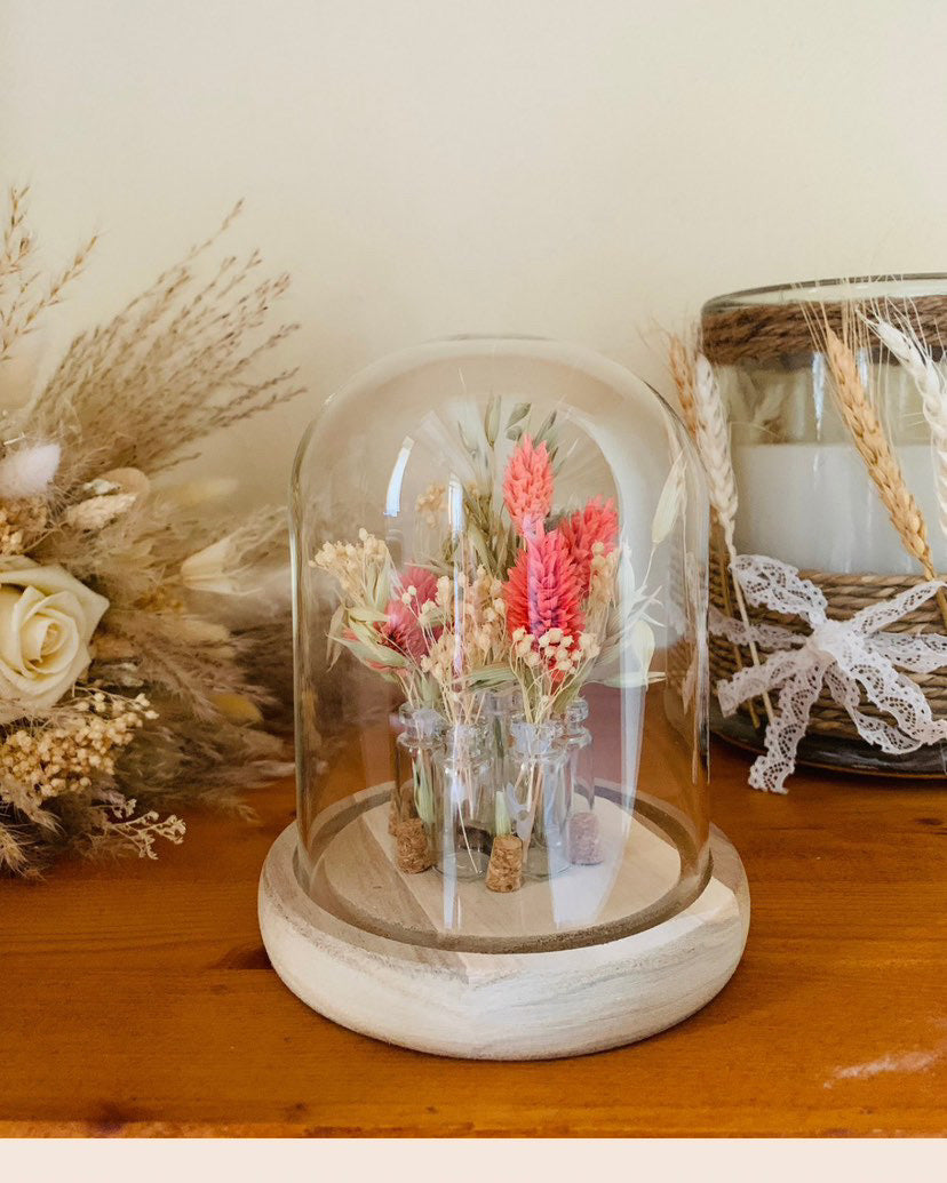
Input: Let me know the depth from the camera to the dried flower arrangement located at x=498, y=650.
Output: 39.2 cm
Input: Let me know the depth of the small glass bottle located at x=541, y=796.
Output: 40.0 cm
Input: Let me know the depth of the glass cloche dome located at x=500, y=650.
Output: 39.1 cm
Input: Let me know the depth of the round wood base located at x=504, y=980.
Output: 35.5 cm
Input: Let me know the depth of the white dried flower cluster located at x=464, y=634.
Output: 39.2 cm
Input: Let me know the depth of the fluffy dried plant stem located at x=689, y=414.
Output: 51.8 cm
